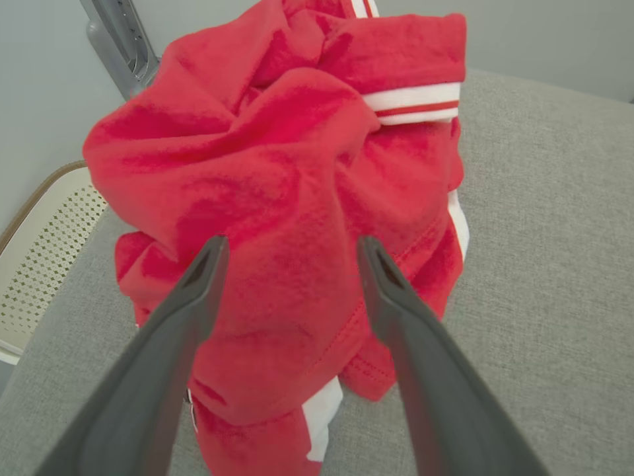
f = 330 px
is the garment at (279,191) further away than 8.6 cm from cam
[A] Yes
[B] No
A
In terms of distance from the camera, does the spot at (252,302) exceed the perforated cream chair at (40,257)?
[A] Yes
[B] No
B
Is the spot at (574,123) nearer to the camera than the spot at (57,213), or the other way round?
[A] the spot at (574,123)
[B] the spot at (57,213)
A
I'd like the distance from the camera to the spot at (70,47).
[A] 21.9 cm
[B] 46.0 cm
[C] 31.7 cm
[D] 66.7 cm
B
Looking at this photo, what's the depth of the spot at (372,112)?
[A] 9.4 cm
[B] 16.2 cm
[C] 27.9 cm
B
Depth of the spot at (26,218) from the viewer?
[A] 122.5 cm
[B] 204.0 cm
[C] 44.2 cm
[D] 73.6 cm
C
